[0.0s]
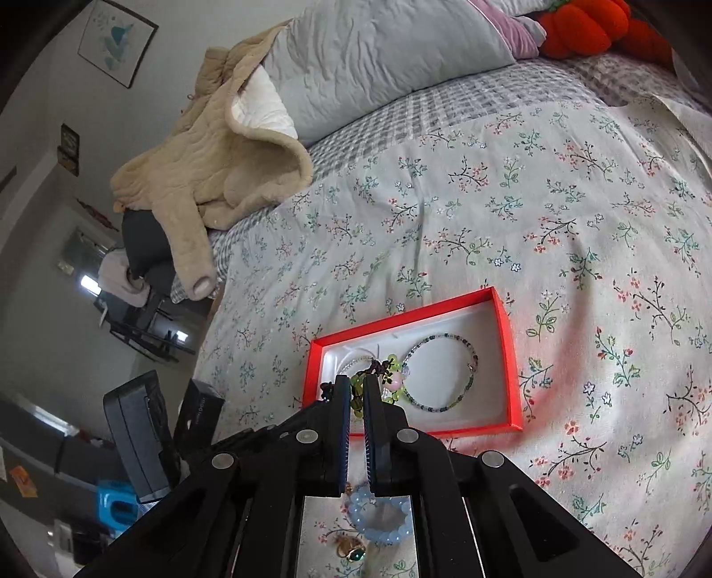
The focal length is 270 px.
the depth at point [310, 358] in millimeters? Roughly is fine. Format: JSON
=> {"answer_mm": 260}
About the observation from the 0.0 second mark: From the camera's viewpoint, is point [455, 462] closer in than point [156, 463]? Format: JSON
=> {"answer": true}
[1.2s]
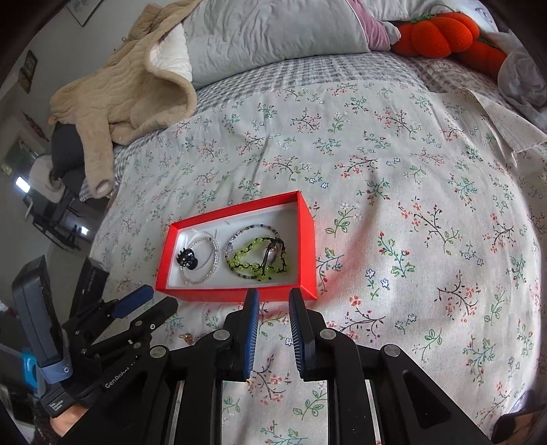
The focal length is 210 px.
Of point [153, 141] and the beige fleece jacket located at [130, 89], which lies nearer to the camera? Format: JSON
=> {"answer": "point [153, 141]"}
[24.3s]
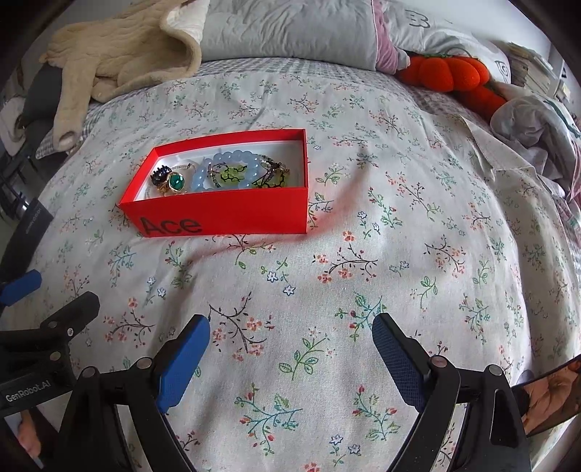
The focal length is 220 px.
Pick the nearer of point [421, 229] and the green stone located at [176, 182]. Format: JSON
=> {"answer": "green stone located at [176, 182]"}
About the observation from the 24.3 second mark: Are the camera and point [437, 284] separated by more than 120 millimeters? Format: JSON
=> {"answer": true}
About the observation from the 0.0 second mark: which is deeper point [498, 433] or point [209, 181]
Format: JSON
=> {"answer": "point [209, 181]"}
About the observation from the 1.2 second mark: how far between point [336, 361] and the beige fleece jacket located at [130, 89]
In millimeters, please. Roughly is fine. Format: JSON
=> {"answer_mm": 1099}
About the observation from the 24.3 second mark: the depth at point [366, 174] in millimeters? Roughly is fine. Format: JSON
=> {"answer_mm": 242}
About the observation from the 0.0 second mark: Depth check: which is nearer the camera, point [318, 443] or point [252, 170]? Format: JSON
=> {"answer": "point [318, 443]"}
